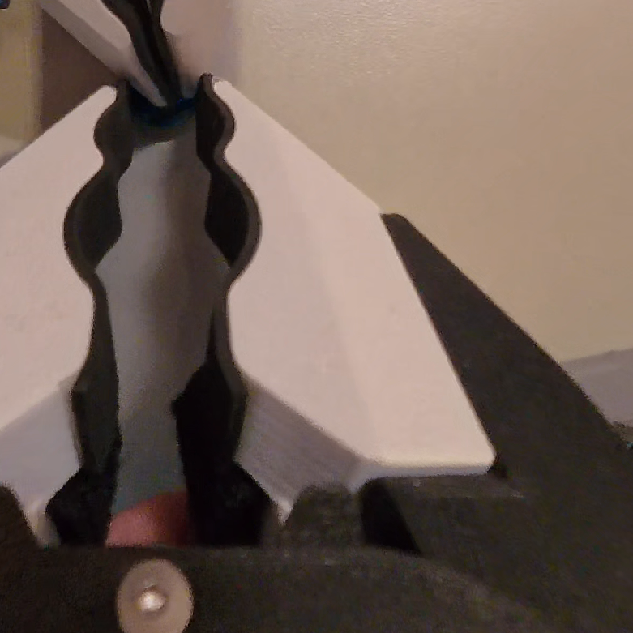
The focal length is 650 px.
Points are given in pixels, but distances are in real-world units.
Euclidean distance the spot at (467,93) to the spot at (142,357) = 99 millimetres
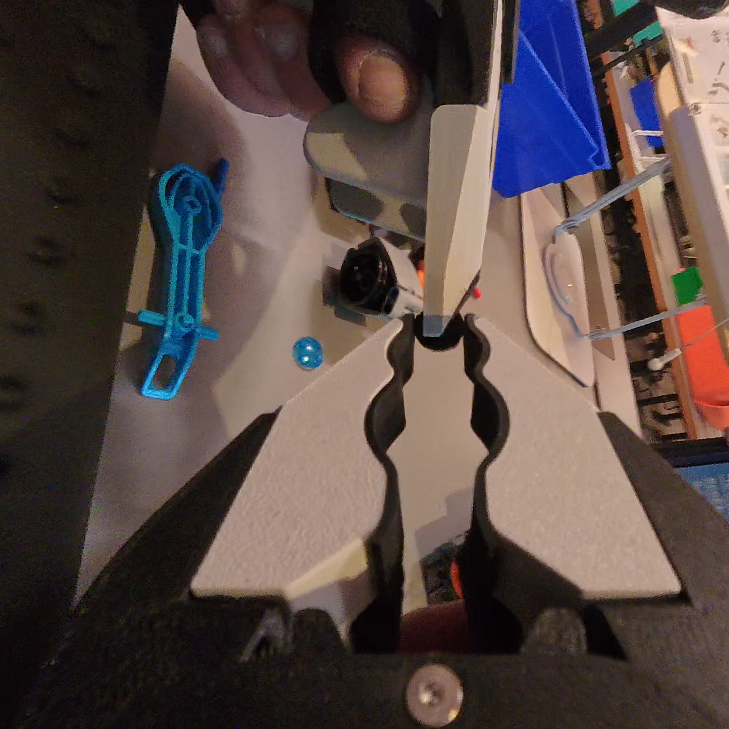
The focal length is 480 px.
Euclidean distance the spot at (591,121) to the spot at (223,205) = 375 millimetres
